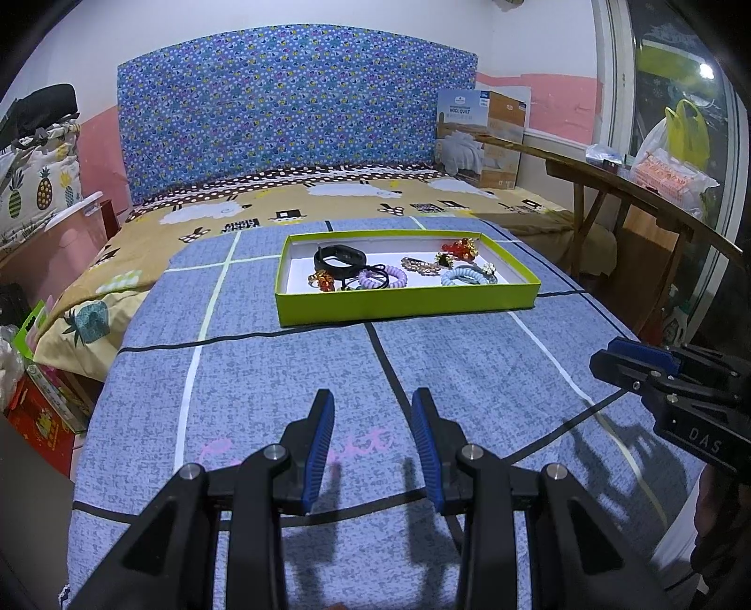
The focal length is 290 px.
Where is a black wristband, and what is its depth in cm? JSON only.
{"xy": [353, 257], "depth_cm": 34.7}
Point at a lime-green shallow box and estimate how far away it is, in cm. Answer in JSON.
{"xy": [301, 303], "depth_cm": 24.3}
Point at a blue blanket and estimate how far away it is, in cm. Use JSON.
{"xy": [207, 382], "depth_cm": 19.7}
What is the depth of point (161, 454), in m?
0.140
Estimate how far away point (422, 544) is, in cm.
11.6
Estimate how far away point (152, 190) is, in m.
1.012
